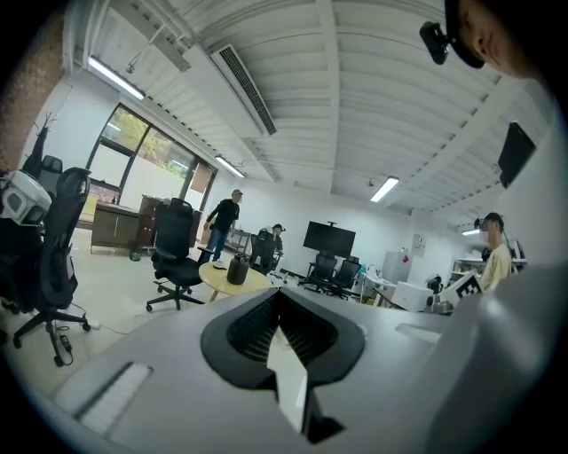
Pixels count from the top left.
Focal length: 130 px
Of the surface at <193, 230> and the surface at <286, 177>, the one with the larger depth is the surface at <286, 177>.
The actual distance between the surface at <193, 230> and the surface at <264, 161> is close to 2.34 m.
The distance from the camera to the surface at <285, 102> is 1.52 m.
The distance from the camera to the surface at <297, 278> is 3.60 m.
The surface at <269, 174> is at a depth of 3.92 m.
The straight-line distance between the surface at <269, 174> and the surface at <297, 278> is 3.20 m.
The camera is separated from the surface at <264, 161> by 3.09 m.
The estimated distance from the surface at <286, 177> to the surface at <394, 285> is 4.10 m.
